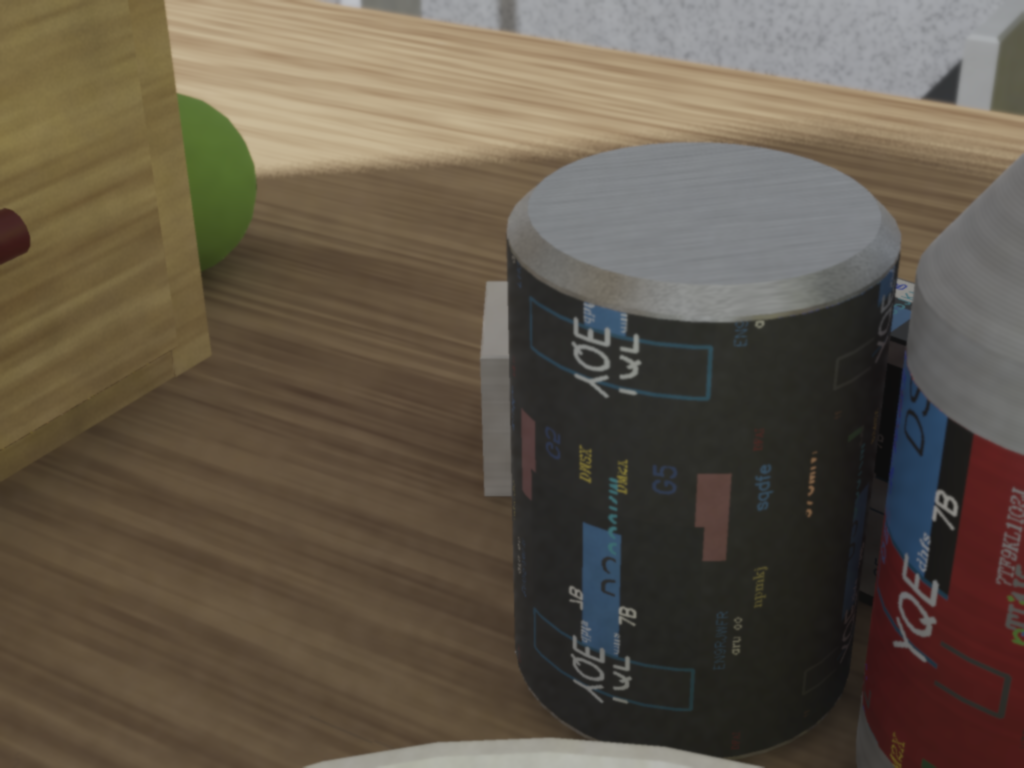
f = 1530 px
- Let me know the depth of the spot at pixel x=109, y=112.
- 0.393 m
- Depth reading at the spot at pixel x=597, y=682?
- 0.308 m
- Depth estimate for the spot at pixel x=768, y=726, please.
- 0.309 m
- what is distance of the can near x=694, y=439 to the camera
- 0.272 m
